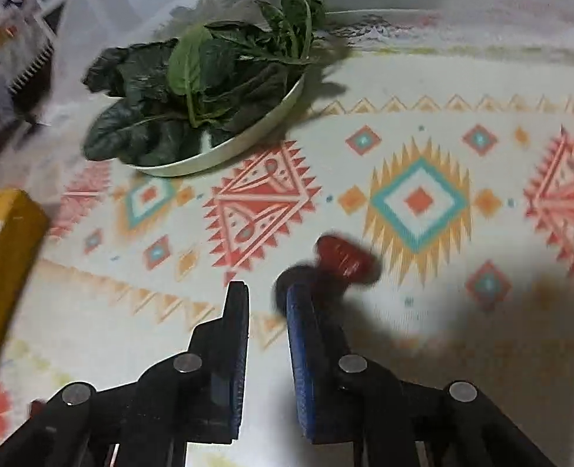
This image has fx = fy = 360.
Relative to the camera, the spot at <322, 276> sits at a depth of 172 mm.
Looking at the spot at <515, 423> and the spot at <153, 154>, what sits nearer the lens is the spot at <515, 423>.
Between the spot at <483, 282> and the spot at <335, 184>, the object deeper in the scene is the spot at <335, 184>.
In camera coordinates, the spot at <198, 26> has a depth of 216 mm.
Straight-line distance, the spot at <322, 276> to the spot at <198, 26>: 186 mm.
The estimated depth of the spot at <196, 184> from the camera is 240 mm.
The segment joining the spot at <335, 184> and the spot at <153, 154> has a length of 130 mm.
